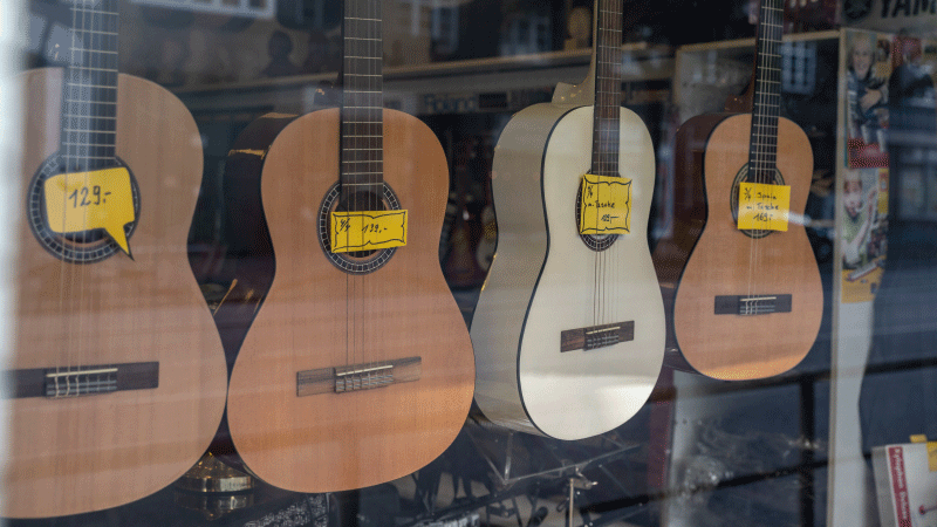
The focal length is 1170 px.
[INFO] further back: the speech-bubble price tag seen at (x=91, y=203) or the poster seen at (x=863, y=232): the poster
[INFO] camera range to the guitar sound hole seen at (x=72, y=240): 1.3 metres
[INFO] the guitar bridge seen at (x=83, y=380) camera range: 1.3 metres
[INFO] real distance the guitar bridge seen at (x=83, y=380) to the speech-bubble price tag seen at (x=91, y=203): 0.2 metres
